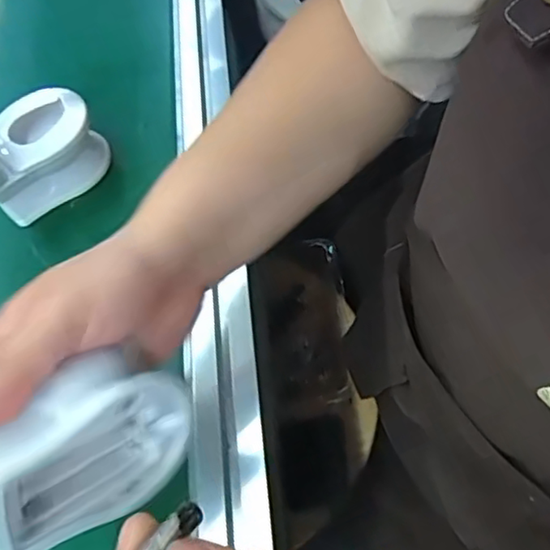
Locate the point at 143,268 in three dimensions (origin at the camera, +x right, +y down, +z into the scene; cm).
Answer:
(-6.0, -0.4, 29.3)

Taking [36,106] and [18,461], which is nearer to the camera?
[18,461]

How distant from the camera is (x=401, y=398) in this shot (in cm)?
42.9

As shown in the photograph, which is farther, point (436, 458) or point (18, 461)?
point (436, 458)

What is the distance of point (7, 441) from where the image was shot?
9.98 inches

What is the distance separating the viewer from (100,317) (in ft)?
0.927

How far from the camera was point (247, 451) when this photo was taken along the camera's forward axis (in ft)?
1.459

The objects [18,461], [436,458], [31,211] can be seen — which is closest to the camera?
[18,461]

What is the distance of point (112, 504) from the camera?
0.922 ft

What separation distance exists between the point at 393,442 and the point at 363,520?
0.067 metres

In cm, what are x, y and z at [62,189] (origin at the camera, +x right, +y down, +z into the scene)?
(-15.4, -6.5, 46.4)

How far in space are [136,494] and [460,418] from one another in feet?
0.640

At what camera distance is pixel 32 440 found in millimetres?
254

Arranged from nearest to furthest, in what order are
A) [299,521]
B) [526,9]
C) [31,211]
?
[526,9] < [31,211] < [299,521]

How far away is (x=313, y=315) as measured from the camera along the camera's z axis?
60.1cm

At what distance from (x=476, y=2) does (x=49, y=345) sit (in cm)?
25.2

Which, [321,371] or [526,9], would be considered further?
[321,371]

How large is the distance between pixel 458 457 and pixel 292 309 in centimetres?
25.3

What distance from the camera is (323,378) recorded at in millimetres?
573

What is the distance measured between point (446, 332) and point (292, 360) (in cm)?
24.5

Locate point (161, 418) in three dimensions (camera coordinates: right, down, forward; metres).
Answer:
(-0.050, 0.063, 0.289)

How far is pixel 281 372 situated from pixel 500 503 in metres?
0.255

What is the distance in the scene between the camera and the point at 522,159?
0.818 feet
